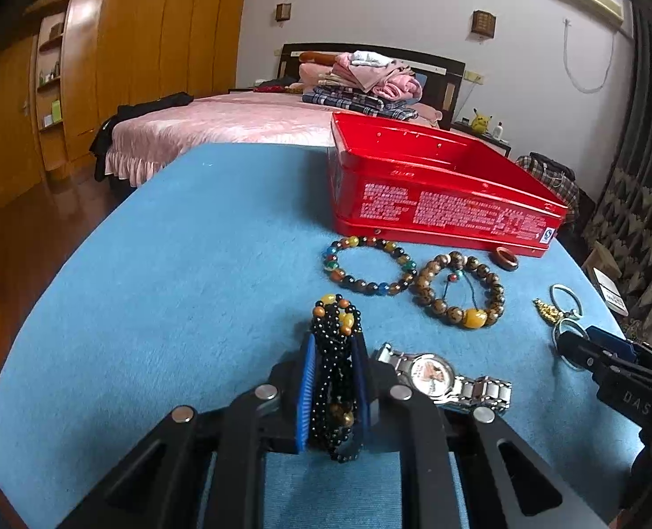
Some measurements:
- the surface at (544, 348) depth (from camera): 5.6 in.
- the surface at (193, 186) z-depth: 10.8 in.
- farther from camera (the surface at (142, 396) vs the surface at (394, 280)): The surface at (394, 280).
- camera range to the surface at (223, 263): 7.1 in.
